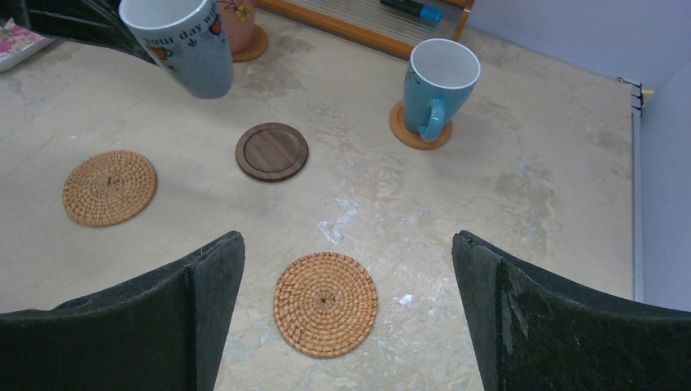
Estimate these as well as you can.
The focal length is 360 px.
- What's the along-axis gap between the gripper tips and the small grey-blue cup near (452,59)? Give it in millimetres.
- 321 mm ahead.
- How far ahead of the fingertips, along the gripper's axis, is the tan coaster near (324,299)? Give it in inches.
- 2.7 in.
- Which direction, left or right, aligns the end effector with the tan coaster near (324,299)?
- Hmm, left.
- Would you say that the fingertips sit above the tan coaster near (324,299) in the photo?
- Yep.
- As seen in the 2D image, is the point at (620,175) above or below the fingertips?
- In the 2D image, the point at (620,175) is above the fingertips.
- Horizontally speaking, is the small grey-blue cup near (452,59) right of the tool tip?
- yep
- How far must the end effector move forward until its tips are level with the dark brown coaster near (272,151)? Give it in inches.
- Approximately 9.7 in.
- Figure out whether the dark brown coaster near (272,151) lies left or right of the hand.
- Should be left.
